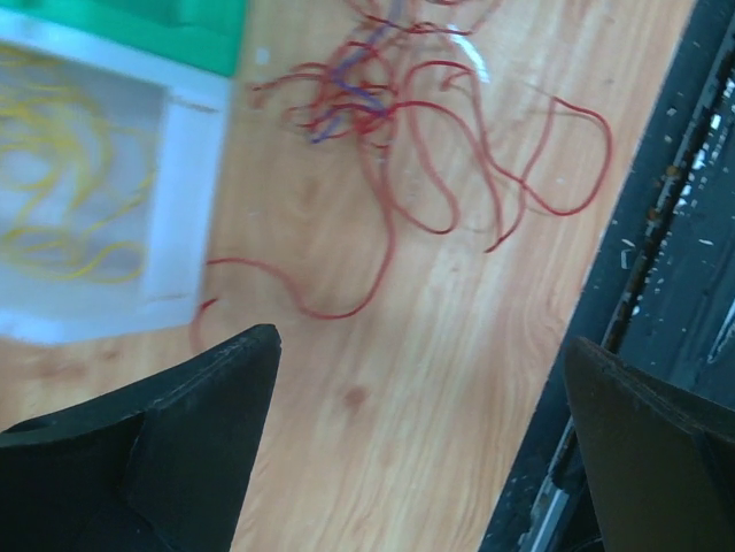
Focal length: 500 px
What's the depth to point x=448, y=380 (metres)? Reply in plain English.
Point x=448, y=380 sits 0.306 m from the camera.
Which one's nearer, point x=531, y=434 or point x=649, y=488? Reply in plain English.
Weighing point x=531, y=434 against point x=649, y=488 for camera distance, the nearer is point x=649, y=488.
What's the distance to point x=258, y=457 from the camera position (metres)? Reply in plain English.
From the viewpoint of this photo, point x=258, y=457 is 0.317 m away.
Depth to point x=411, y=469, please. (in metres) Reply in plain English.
Measured from the camera, point x=411, y=469 is 0.322 m away.
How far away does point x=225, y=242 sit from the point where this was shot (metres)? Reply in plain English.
Point x=225, y=242 appears at a camera distance of 0.283 m.
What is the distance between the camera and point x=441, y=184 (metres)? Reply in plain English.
Point x=441, y=184 appears at a camera distance of 0.276 m.
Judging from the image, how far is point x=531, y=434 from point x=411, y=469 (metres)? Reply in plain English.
The real-world distance between point x=531, y=434 and point x=411, y=469 is approximately 0.083 m.
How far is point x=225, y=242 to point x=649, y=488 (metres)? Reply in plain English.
The estimated distance from point x=649, y=488 to point x=225, y=242 is 0.243 m.
